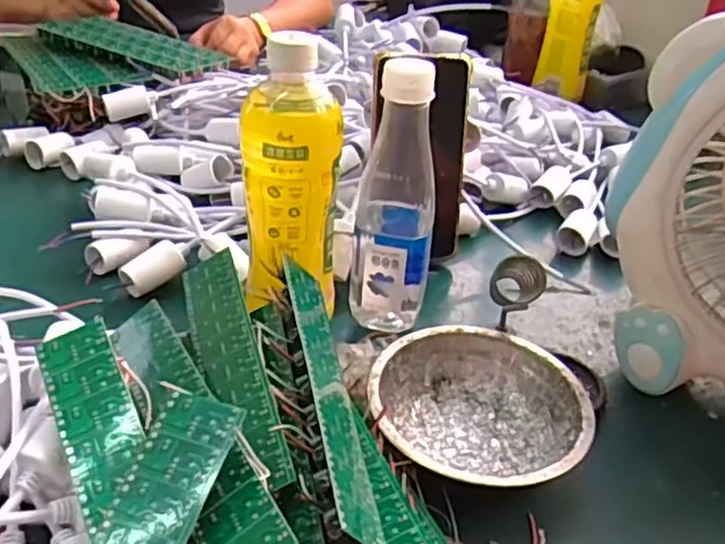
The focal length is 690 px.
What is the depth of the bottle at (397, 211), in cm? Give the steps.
Opposite edges: (409, 57), (383, 333)
True size: about 19.3 cm
Apparent size = sqrt((409 - 383)^2 + (333 - 57)^2) = 277 px
Depth = focal length * true size / apparent size = 690 * 19.3 / 277 = 48.1 cm
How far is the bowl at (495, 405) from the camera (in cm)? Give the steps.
Opposite edges: (368, 378), (594, 434)
True size: about 14.0 cm
Apparent size = sqrt((594 - 368)^2 + (434 - 378)^2) = 233 px
Depth = focal length * true size / apparent size = 690 * 14.0 / 233 = 41.5 cm
